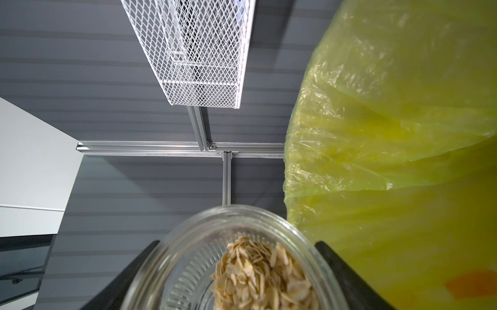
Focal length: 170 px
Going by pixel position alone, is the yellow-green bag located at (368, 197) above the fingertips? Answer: Yes.
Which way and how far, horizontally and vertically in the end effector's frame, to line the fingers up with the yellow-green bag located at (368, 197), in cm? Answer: Right 13.6 cm / down 3.7 cm.
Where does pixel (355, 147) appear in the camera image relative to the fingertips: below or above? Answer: Above.
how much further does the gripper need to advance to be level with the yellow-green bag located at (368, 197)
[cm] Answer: About 8.6 cm.
